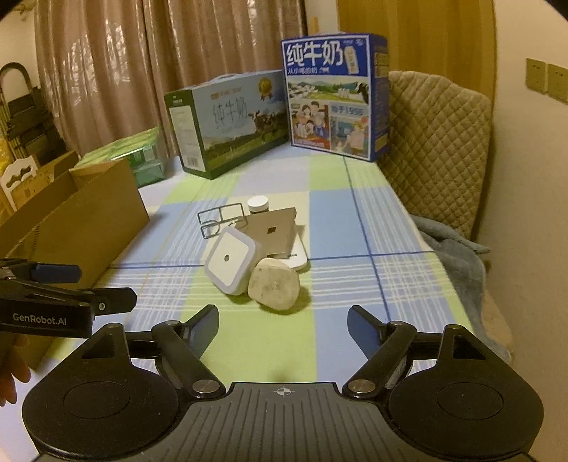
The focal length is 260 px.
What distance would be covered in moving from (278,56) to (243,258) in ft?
4.501

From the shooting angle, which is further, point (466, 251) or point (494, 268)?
point (494, 268)

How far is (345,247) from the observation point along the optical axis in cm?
33.8

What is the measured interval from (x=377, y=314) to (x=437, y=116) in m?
0.588

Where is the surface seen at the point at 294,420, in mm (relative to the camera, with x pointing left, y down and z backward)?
(-2, 36, -47)

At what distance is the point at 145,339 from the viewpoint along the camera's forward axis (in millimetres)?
79

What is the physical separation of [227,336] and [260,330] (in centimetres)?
3.4

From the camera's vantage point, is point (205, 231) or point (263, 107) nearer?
point (205, 231)

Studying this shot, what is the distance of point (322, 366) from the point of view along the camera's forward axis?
8.55 inches

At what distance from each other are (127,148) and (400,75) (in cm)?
70.0

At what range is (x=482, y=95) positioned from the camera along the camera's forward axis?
19.57 inches

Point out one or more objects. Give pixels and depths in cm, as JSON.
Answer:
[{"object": "pale stone", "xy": [274, 284], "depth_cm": 25.9}]

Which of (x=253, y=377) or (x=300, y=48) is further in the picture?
(x=300, y=48)

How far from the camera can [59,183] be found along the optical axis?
39.4cm

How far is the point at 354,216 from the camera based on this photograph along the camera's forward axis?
0.389 m

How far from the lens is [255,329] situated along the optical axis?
0.256m

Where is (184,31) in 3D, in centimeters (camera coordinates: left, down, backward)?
(54.4, -117.6, -103.0)

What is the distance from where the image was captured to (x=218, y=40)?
1.081 meters
